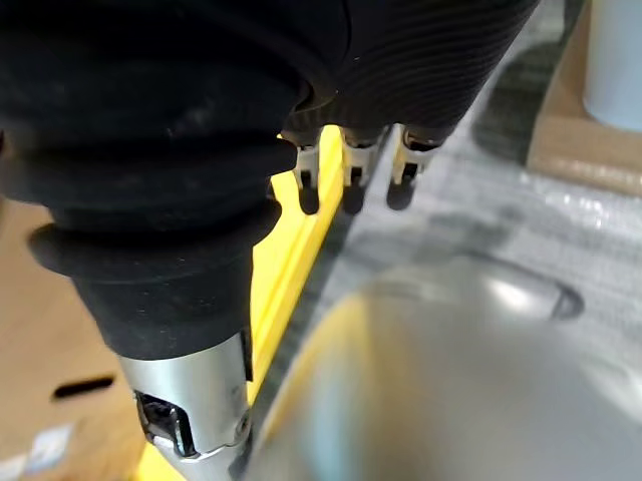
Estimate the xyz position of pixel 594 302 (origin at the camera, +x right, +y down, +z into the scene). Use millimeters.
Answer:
(412, 73, 442)

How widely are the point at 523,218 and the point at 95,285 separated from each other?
58.3 centimetres

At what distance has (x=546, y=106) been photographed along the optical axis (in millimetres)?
319

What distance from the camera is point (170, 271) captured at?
5.9 cm

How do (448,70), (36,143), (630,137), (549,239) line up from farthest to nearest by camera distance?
(549,239), (630,137), (448,70), (36,143)

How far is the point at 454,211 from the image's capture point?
544mm

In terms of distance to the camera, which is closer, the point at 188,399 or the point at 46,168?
the point at 46,168

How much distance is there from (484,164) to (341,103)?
0.529m

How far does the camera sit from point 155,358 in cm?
7.6

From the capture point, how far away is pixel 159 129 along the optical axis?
0.047 meters

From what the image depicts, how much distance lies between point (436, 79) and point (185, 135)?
0.065 m

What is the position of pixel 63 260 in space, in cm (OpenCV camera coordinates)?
(-4.6, 0.1, 5.6)

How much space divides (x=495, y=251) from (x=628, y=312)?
188 mm

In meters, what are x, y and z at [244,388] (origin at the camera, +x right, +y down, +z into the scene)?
(-0.022, 0.044, 0.098)

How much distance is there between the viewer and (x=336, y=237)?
2.109ft

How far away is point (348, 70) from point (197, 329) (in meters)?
0.072

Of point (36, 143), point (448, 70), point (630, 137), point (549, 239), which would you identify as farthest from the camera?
point (549, 239)

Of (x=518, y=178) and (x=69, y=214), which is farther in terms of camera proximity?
(x=518, y=178)

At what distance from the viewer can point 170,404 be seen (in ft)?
0.268

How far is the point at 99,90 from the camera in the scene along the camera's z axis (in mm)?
40

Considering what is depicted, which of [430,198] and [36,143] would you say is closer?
[36,143]

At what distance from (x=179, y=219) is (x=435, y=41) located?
0.065m

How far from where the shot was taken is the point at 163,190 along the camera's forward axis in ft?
0.165
